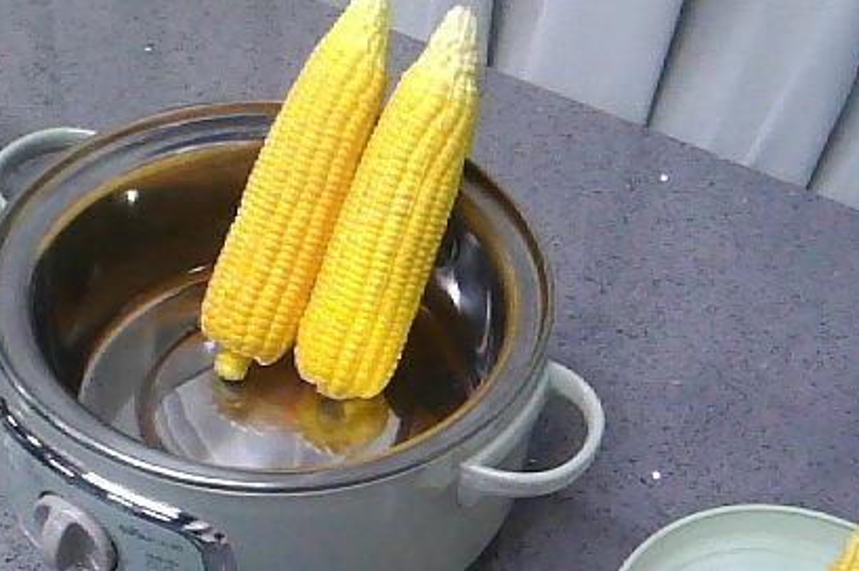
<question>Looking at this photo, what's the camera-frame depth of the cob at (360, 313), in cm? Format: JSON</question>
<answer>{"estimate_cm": 46.3}</answer>
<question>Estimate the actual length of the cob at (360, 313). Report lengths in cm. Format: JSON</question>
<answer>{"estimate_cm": 17.7}</answer>
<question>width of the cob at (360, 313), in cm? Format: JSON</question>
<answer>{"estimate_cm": 4.4}</answer>
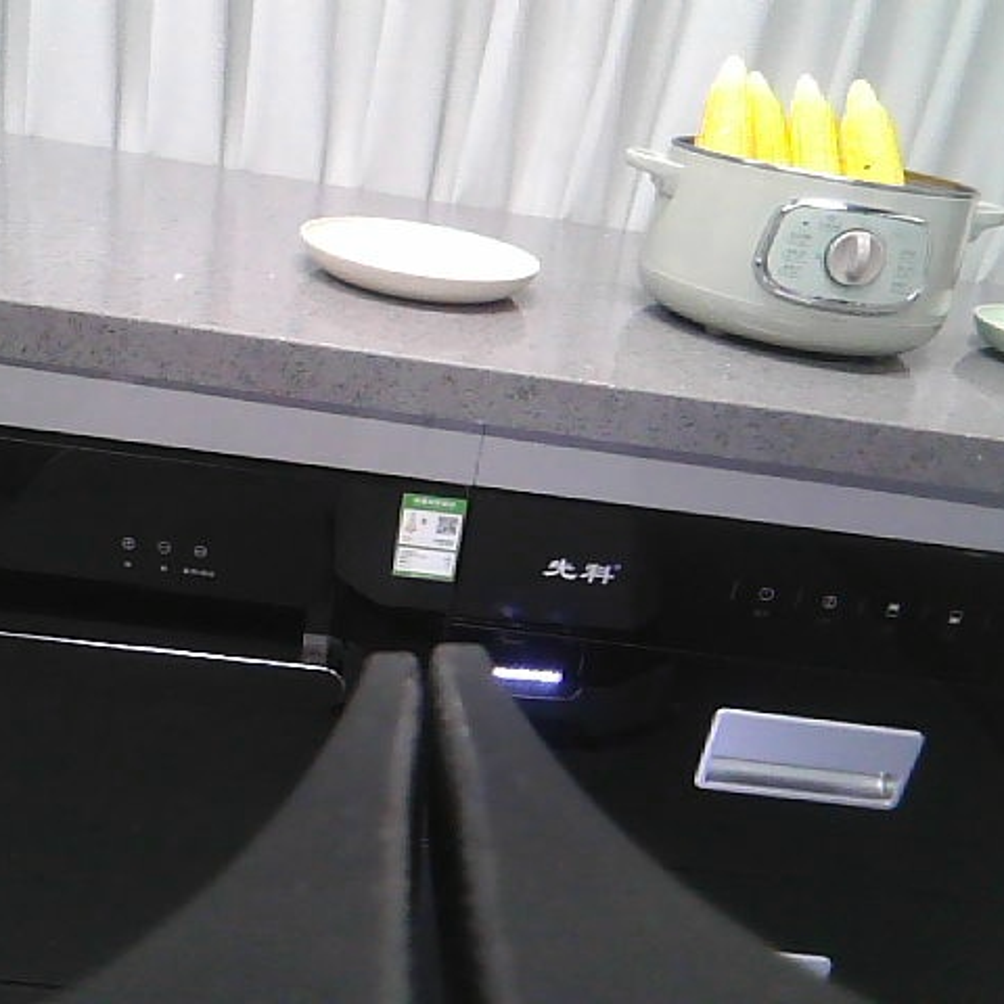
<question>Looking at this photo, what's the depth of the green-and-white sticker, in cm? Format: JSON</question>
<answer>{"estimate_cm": 71.4}</answer>
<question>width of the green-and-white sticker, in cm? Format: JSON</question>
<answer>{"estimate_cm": 4.2}</answer>
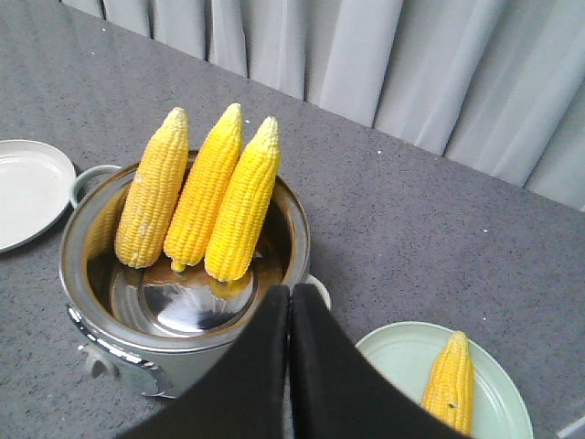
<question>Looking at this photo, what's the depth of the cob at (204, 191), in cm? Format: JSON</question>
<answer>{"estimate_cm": 47.0}</answer>
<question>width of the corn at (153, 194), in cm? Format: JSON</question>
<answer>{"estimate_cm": 4.7}</answer>
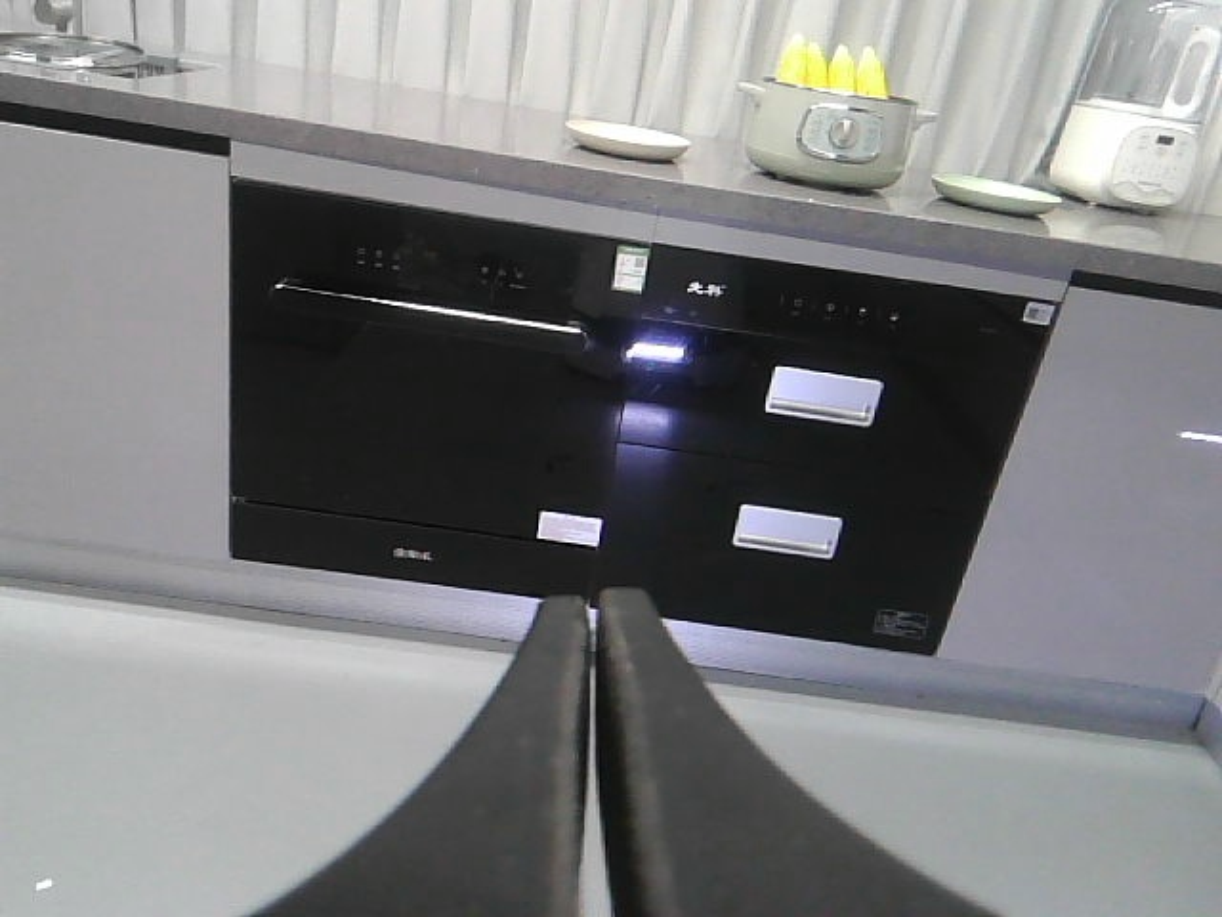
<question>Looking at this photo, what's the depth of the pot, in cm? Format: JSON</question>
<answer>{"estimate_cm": 132.2}</answer>
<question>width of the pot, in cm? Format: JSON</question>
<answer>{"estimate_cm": 12.4}</answer>
